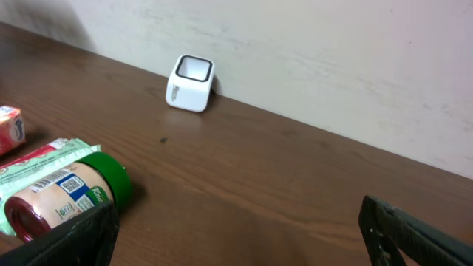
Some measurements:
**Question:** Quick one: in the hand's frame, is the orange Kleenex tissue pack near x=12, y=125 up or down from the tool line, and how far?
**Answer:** down by 43 millimetres

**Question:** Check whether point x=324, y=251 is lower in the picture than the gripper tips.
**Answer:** yes

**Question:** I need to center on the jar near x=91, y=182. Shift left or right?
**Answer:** left

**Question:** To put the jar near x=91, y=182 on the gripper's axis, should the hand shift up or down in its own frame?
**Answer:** down

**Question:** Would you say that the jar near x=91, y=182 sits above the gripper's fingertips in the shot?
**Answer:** yes

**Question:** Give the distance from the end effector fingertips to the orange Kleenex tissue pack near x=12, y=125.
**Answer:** 337 millimetres

